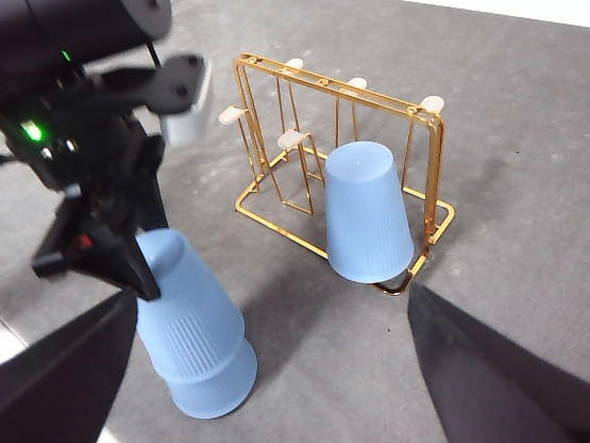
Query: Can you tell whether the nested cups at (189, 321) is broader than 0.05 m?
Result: Yes.
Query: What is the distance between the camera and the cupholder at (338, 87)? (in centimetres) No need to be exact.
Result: 43 cm.
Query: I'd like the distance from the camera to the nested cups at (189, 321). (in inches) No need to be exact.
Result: 14 in.
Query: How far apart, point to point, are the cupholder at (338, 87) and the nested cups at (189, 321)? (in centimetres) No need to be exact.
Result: 24 cm.
